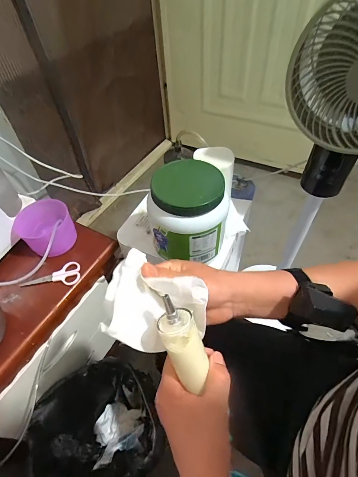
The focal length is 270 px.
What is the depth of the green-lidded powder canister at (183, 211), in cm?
48.0
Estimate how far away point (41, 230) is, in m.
0.53
